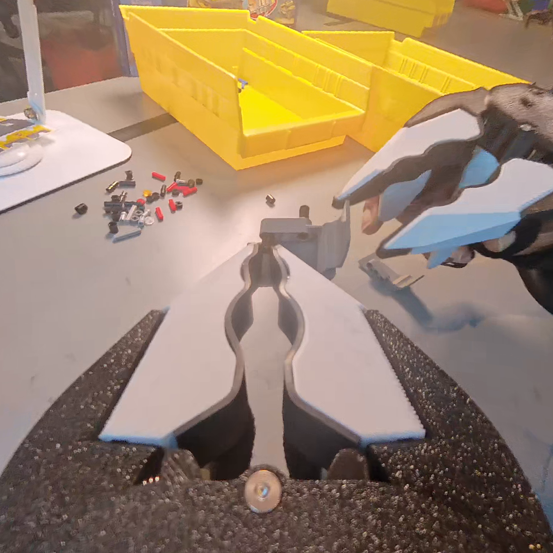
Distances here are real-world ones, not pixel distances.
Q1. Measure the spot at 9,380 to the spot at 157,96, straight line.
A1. 43.1 cm

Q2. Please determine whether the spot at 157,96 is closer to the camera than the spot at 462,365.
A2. no

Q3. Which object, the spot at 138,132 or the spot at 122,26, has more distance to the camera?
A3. the spot at 122,26

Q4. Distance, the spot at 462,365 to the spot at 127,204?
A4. 32.3 cm

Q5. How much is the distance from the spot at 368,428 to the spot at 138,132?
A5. 46.6 cm

